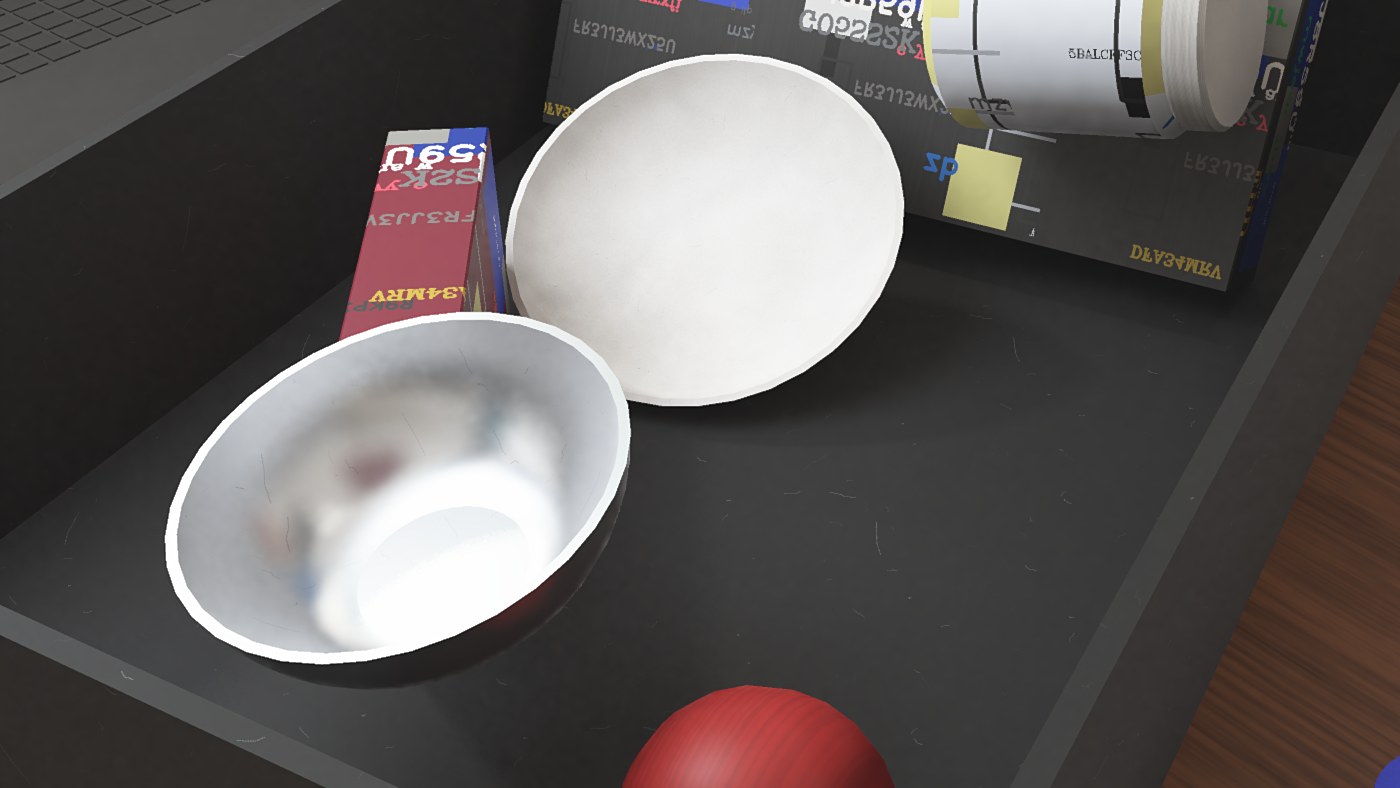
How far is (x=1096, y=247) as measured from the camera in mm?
703

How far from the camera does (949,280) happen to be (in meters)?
0.74

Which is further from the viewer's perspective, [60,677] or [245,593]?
[245,593]

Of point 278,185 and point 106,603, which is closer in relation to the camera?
point 106,603

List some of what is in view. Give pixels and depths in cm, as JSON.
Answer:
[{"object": "bowl", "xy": [404, 501], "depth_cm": 52.3}]

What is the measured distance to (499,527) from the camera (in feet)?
1.67

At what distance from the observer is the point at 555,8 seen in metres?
0.84

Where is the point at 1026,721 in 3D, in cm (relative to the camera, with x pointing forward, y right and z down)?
(53.6, 9.9, 10.0)

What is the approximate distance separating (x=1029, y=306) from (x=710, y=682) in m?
0.25

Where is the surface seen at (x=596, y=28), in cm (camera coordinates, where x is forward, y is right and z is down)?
(79.6, -4.7, -16.5)

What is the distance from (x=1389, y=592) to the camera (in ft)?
1.91

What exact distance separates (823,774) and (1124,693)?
7.5 centimetres

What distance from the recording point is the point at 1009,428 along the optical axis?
0.65 m

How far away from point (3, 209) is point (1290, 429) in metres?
0.42

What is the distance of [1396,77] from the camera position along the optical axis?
0.78 metres

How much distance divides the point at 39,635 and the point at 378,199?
246 mm

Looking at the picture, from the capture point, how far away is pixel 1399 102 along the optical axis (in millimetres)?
603
